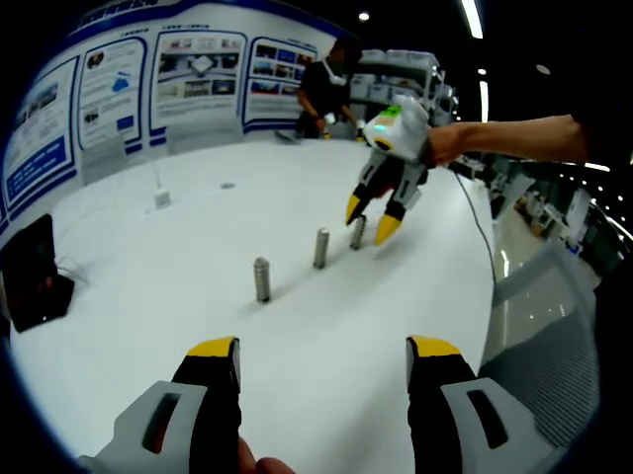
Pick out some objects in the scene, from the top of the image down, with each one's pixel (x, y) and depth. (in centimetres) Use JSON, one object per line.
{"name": "blue white poster", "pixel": [276, 68], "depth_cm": 173.8}
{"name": "gray mesh chair", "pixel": [201, 134], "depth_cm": 81.6}
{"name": "white power adapter", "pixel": [162, 200], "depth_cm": 33.8}
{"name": "metal spring", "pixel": [360, 224], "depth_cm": 30.0}
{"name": "metal spring", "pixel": [322, 237], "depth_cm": 25.3}
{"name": "metal spring", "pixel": [261, 265], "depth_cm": 19.0}

